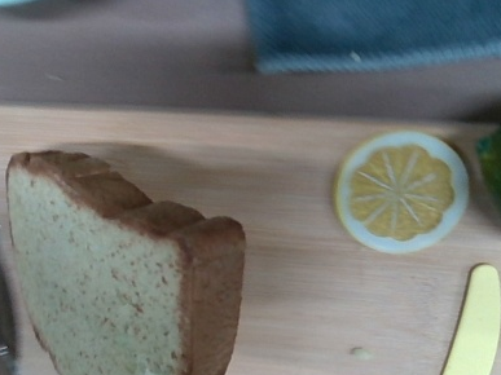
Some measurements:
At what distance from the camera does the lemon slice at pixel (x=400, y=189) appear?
Somewhere near 22.6 centimetres.
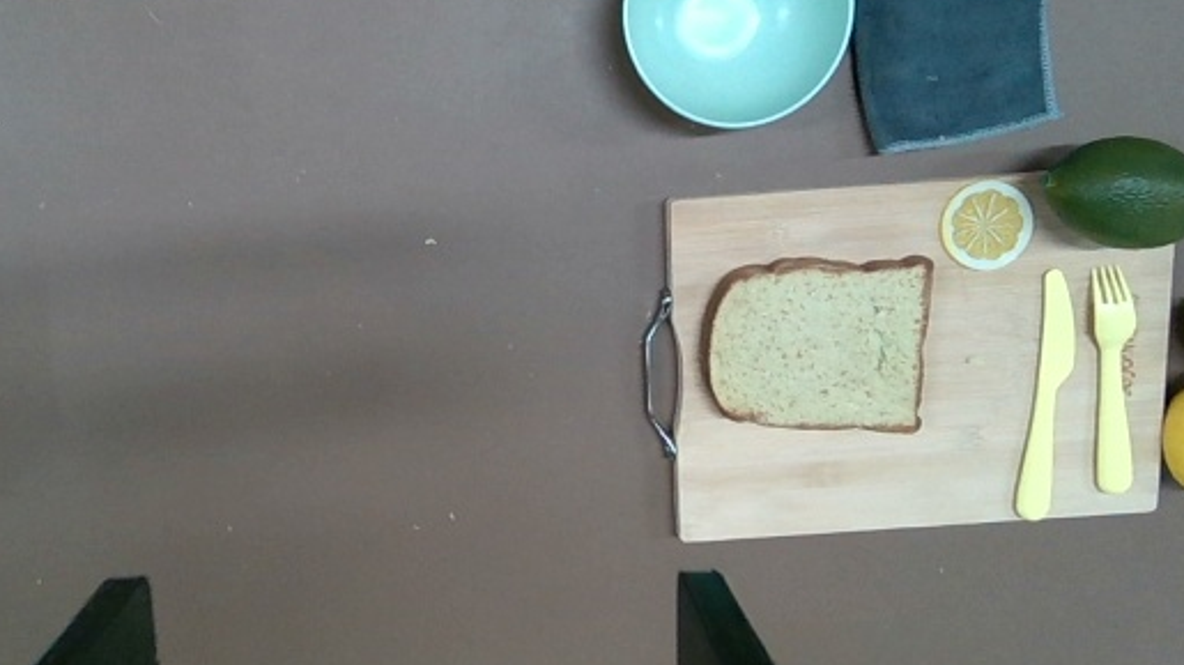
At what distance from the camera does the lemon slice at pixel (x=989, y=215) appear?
Somewhere near 57.1 centimetres.
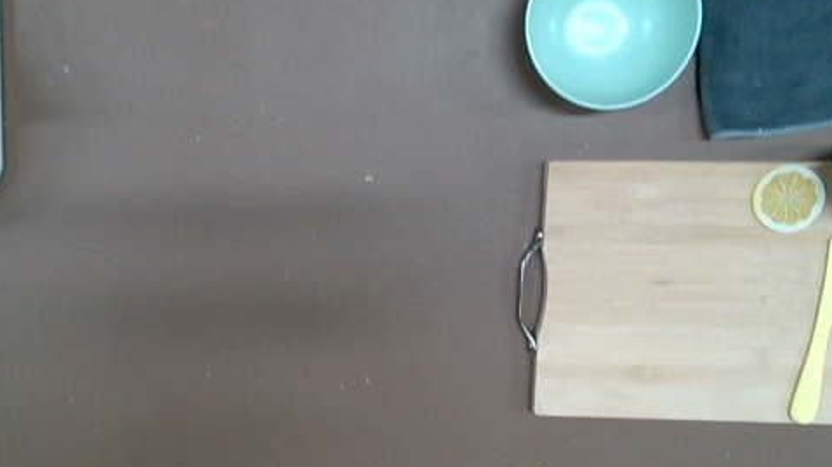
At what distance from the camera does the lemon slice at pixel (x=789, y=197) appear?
Somewhere near 57.1 centimetres.
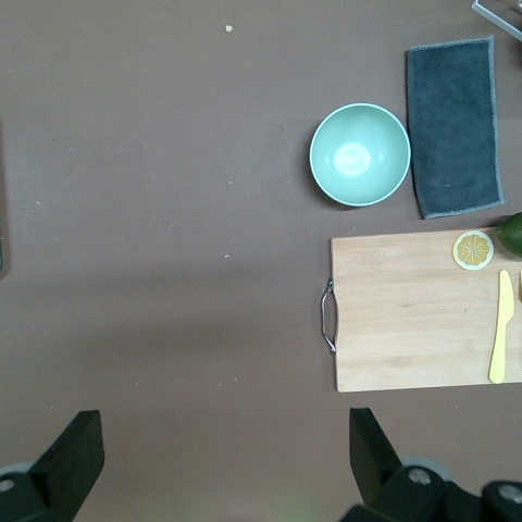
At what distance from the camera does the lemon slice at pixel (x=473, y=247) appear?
Somewhere near 60.9 centimetres.
